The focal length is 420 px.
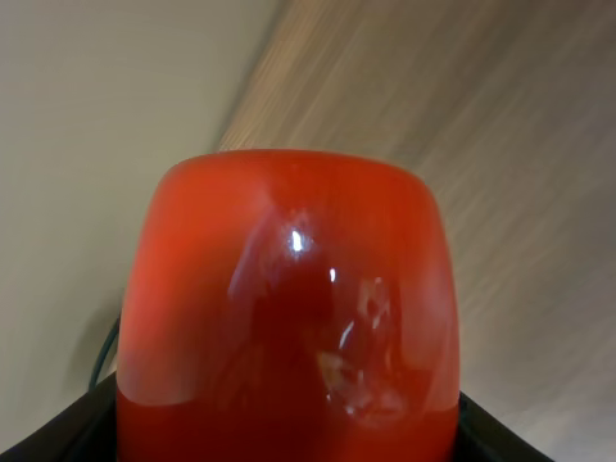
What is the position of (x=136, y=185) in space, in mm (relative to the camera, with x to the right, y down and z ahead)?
(-100, -26, 235)

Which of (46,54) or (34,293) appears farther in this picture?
(34,293)

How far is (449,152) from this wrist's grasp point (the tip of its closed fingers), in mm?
149

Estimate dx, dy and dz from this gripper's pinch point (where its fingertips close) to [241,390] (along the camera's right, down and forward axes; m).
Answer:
(-0.002, -0.012, -0.036)

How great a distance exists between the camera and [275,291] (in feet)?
0.203

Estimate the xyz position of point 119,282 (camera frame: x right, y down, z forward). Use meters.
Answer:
(-0.124, 0.034, 0.265)

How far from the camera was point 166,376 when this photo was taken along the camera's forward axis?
6.0 centimetres

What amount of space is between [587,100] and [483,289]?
3.52 inches

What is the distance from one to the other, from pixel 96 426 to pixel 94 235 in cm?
18.8

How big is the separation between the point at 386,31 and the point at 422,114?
0.166ft

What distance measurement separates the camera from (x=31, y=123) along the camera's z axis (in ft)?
0.558

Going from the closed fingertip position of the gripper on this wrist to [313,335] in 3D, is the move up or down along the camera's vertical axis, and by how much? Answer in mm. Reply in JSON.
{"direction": "up", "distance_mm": 19}

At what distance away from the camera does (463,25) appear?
203mm

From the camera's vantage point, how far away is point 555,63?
0.611 feet

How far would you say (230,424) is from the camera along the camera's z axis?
0.188 feet

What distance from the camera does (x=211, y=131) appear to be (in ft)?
0.850

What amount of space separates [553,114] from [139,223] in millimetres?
225

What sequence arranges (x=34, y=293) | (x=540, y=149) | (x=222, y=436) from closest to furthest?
(x=222, y=436), (x=540, y=149), (x=34, y=293)

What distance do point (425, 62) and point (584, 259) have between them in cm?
11.5

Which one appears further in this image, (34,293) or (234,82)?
(234,82)

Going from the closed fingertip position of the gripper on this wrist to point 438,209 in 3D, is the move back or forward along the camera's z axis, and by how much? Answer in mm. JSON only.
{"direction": "forward", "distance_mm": 108}

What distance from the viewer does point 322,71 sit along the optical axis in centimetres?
23.4

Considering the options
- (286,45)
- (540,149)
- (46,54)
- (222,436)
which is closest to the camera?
(222,436)

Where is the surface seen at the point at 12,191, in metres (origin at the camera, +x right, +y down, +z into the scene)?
(-0.134, -0.018, 0.178)

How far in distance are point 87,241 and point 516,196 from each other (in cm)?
22.1

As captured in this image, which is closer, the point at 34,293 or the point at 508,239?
the point at 508,239

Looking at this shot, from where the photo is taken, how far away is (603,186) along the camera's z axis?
176 mm
